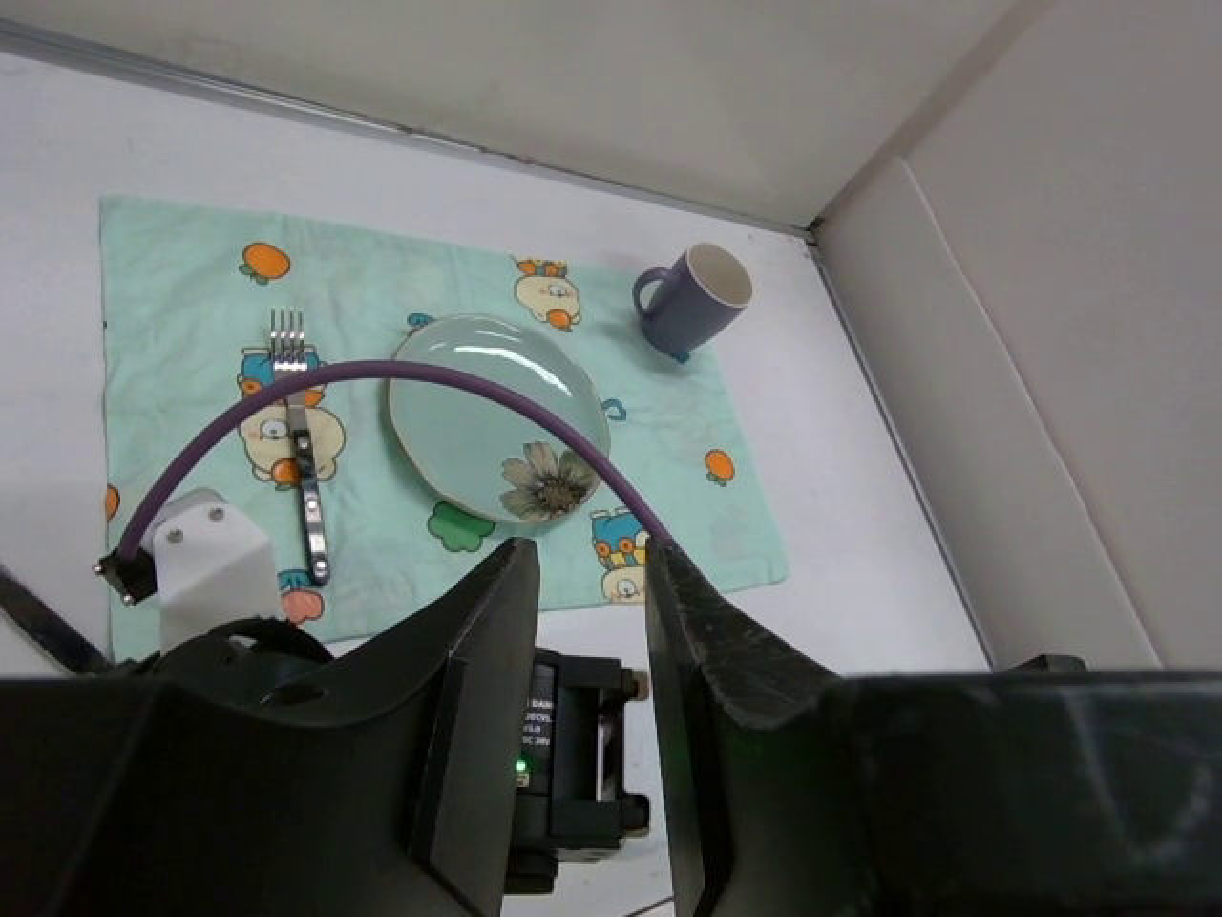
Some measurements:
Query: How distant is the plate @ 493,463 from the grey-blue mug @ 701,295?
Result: 25.9cm
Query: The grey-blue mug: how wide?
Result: 7.9cm
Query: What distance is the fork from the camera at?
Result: 57.3cm
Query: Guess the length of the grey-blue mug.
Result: 11.8cm
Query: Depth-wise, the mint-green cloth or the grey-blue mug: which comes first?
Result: The mint-green cloth
